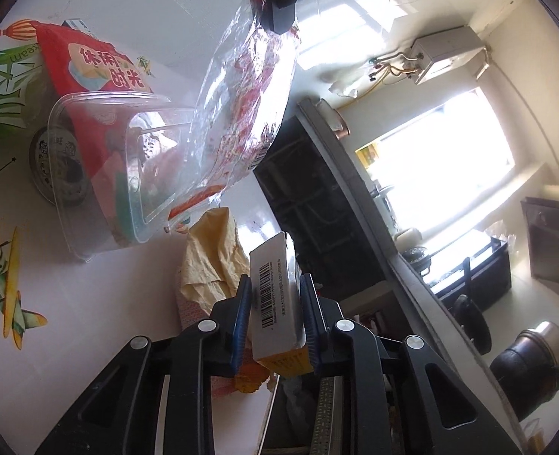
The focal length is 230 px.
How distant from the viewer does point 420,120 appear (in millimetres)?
1431

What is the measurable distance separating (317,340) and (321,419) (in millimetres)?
634

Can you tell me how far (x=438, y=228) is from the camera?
4.738ft

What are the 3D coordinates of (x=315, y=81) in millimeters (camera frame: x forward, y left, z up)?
(884, -163, 662)

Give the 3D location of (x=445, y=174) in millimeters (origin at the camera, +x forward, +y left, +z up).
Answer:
(1426, -1295, 415)

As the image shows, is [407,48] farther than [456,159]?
No

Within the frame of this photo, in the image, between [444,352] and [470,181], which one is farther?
[470,181]

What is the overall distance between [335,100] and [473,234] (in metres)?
1.280

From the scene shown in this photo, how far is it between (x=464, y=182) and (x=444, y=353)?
1.634 meters

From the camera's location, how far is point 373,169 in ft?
5.065

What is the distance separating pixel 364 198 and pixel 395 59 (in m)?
0.811

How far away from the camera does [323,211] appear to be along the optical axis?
1.411 m

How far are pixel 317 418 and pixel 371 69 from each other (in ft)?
4.824

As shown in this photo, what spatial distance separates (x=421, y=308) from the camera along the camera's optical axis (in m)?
0.579

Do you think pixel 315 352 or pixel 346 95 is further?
pixel 346 95

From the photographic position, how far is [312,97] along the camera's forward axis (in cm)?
105.5

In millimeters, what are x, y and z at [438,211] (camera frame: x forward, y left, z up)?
(1467, -1224, 124)

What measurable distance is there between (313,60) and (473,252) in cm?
156.3

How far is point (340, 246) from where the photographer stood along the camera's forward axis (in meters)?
1.402

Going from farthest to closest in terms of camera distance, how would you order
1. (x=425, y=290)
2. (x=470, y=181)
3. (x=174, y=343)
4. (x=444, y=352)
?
(x=470, y=181) > (x=425, y=290) > (x=444, y=352) > (x=174, y=343)

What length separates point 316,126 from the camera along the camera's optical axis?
3.471ft

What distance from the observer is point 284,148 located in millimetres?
1518

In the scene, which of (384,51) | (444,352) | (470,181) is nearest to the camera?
(444,352)
